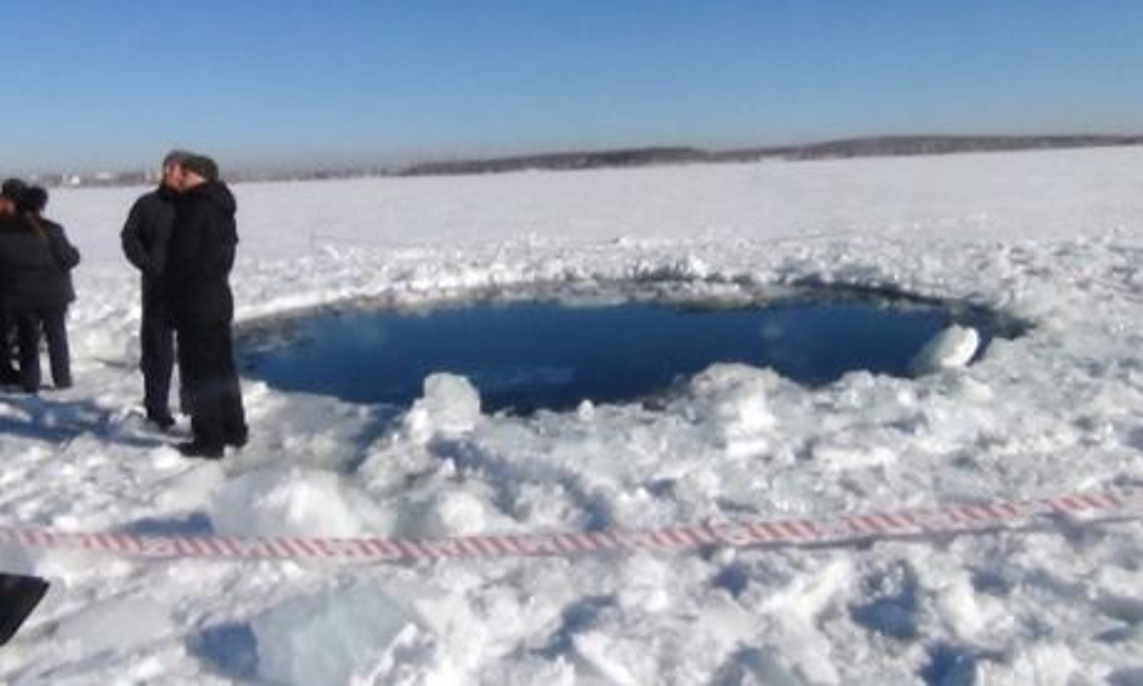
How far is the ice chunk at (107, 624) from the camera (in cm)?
336.3
